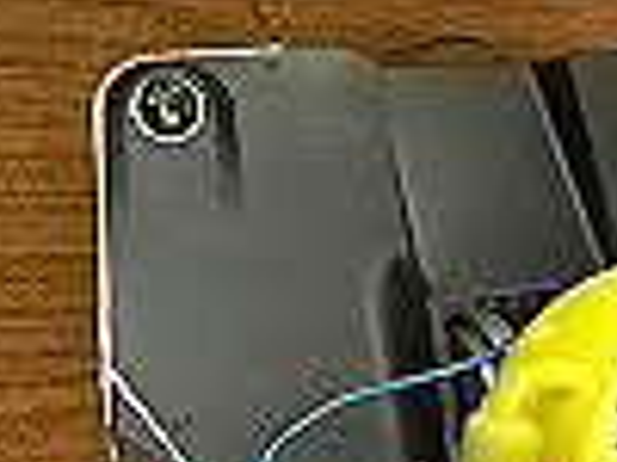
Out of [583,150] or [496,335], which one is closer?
[496,335]

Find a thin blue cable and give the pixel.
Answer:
(360,397)

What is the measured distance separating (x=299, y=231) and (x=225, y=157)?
81 millimetres

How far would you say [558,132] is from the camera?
52.0cm

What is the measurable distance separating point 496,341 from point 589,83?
30.1cm

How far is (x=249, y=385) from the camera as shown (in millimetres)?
391

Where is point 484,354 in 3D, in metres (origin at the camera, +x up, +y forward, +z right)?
(-0.078, 0.340, 0.111)

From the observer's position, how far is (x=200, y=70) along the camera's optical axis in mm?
461

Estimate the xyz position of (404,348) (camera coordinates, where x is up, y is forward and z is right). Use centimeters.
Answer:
(-8.4, 39.4, 6.9)

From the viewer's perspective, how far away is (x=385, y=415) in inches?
15.24

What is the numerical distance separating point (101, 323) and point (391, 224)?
0.221m

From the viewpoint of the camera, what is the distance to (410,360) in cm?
38.7

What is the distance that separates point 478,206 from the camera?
1.601 ft

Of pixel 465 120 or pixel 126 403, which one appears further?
pixel 465 120

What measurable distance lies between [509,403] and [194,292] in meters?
0.317

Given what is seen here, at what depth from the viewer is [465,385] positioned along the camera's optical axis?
0.345m

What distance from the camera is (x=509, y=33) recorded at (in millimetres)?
665

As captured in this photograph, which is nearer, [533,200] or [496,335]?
[496,335]
